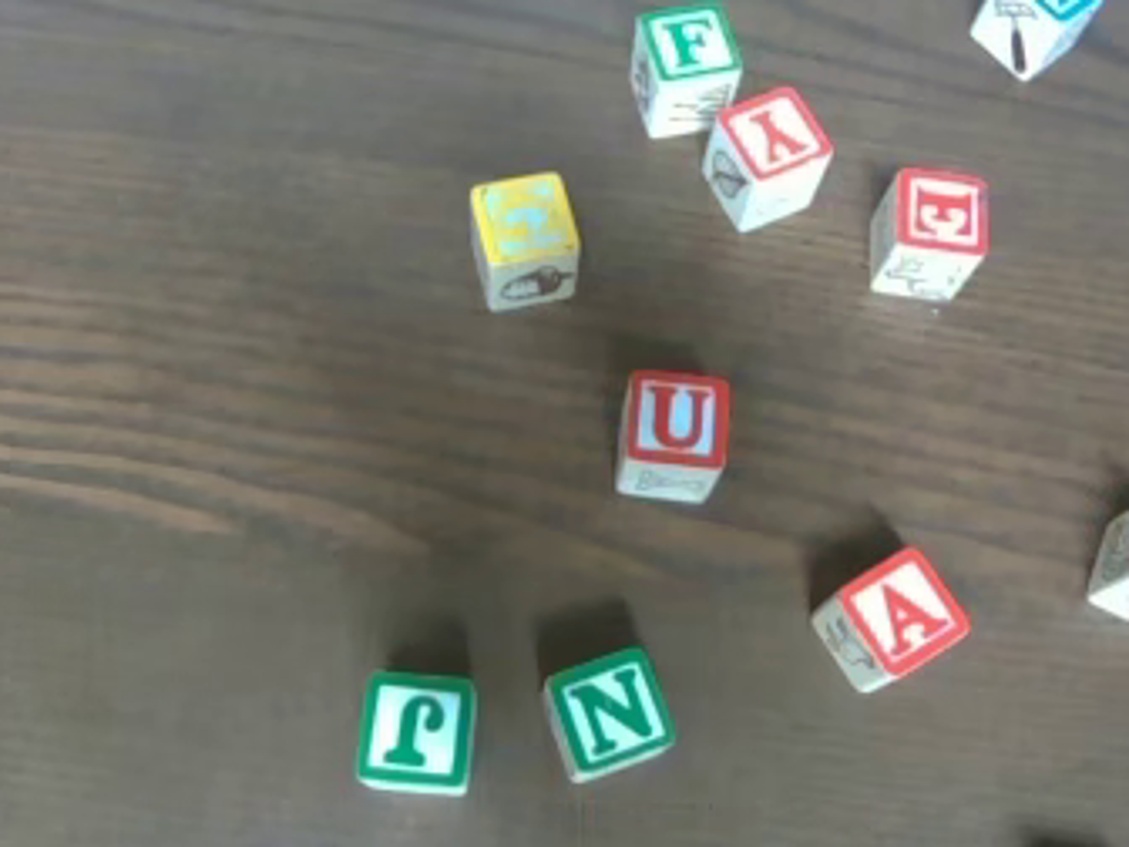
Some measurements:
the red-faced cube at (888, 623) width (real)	3.9 centimeters
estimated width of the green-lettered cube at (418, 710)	3.1 centimeters
